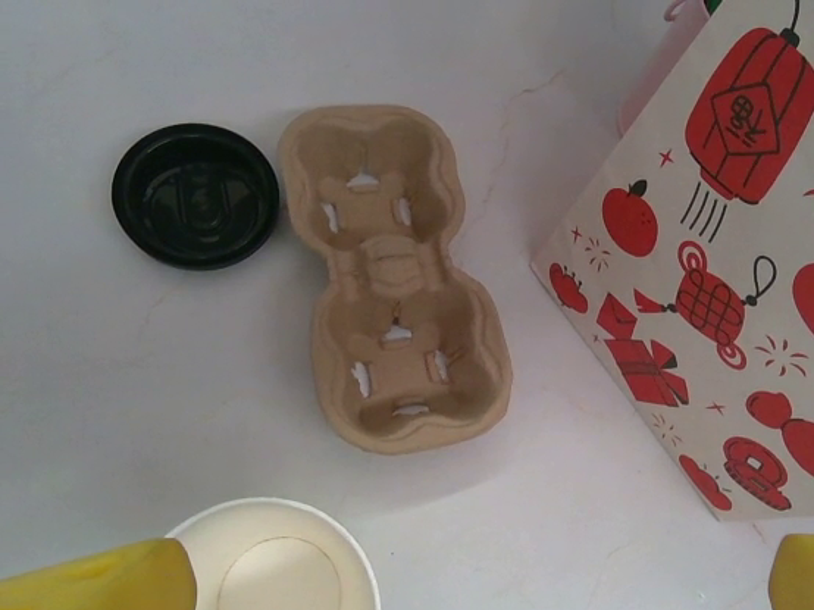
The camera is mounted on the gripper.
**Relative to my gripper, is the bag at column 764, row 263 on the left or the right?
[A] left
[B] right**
B

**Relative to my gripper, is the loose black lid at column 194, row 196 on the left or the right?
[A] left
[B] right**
A

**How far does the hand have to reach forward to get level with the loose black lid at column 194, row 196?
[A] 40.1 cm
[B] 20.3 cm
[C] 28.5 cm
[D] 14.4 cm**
C

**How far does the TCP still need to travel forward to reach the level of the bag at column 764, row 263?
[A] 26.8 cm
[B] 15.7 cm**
B

